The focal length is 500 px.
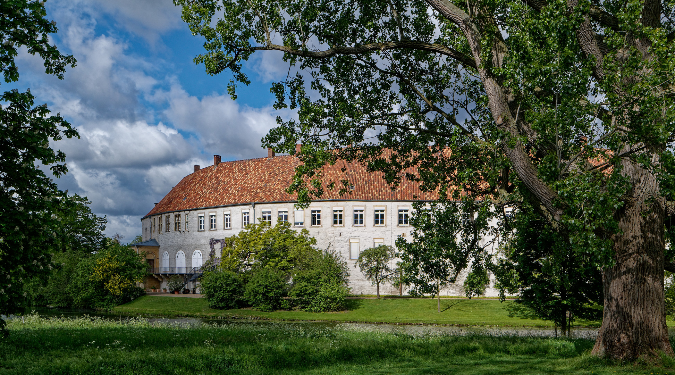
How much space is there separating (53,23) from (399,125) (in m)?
9.01

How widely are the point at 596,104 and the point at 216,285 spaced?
1229 inches

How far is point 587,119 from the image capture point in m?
9.43

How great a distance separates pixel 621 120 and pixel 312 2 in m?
8.47

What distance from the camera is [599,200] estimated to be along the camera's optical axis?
8.48 meters

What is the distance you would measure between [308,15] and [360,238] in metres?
31.0

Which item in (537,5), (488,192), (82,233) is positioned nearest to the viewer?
(537,5)

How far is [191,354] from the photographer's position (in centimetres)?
1022

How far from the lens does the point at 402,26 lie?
46.0 ft

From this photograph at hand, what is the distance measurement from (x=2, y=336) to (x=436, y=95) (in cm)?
1251

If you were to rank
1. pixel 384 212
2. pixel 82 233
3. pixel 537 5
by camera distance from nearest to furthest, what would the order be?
pixel 537 5 < pixel 384 212 < pixel 82 233

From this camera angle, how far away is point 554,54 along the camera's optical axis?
9.71 m

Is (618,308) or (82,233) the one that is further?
(82,233)

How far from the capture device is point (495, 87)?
11375 millimetres

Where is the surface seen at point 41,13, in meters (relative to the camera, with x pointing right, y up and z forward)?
(-6.07, 3.57, 10.34)

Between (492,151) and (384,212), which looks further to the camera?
(384,212)

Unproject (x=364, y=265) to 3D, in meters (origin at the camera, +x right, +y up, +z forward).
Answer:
(2.11, -5.96, 38.69)

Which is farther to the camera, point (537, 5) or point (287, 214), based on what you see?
point (287, 214)

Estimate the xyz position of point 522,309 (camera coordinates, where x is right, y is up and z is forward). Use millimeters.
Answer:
(10986, -7279, 29953)

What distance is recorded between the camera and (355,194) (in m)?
43.3

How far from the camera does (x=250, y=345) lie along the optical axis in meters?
11.8

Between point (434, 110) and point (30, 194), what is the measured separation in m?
10.4

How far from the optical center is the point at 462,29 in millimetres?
11828
